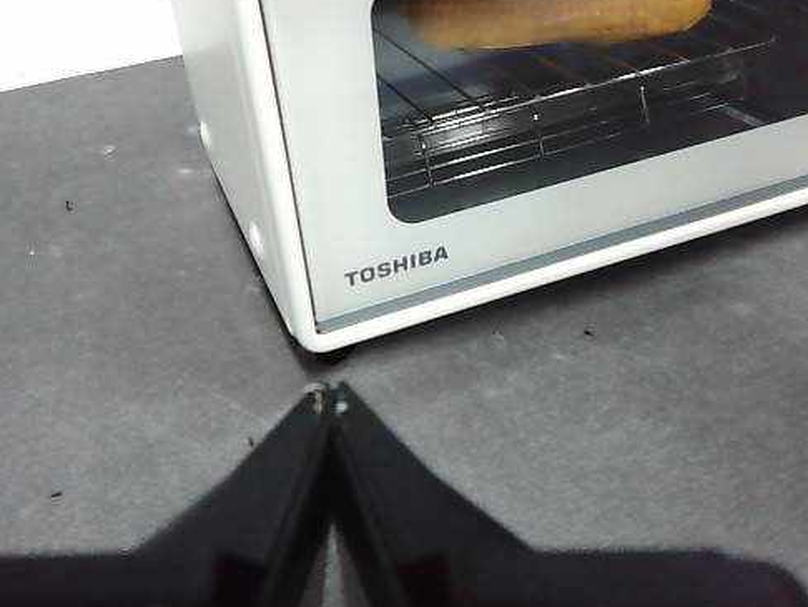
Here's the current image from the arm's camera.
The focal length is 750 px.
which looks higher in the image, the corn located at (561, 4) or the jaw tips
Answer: the corn located at (561, 4)
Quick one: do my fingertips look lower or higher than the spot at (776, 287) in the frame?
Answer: lower
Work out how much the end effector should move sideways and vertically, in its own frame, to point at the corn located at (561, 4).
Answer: 9.2 cm to the right, 5.9 cm up
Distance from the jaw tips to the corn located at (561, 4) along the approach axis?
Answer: roughly 21.6 cm
